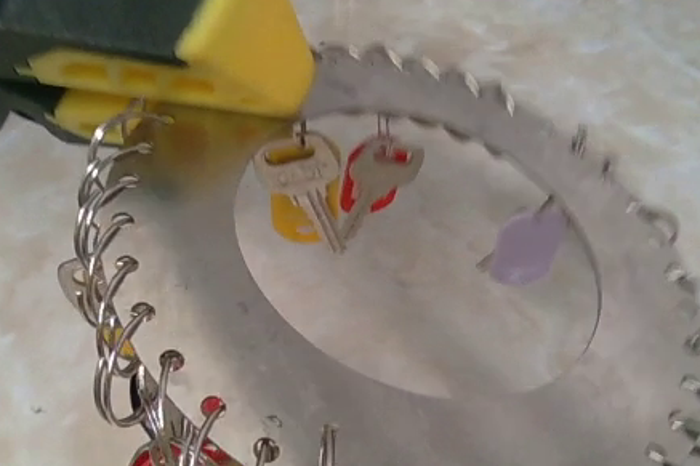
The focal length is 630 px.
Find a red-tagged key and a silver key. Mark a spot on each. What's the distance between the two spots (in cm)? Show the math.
Red-tagged key: at (398, 151), depth: about 17.4 cm
Silver key: at (301, 178), depth: about 16.2 cm
Difference in the image plane: about 2.8 cm
Depth difference = 17.4 - 16.2 = 1.2 cm
Distance = sqrt(difference in the image plane^2 + depth difference^2) = sqrt(2.8^2 + 1.2^2) = 3.0 cm
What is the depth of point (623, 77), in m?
0.409
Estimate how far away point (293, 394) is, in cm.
11.5
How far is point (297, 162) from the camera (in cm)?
16.2
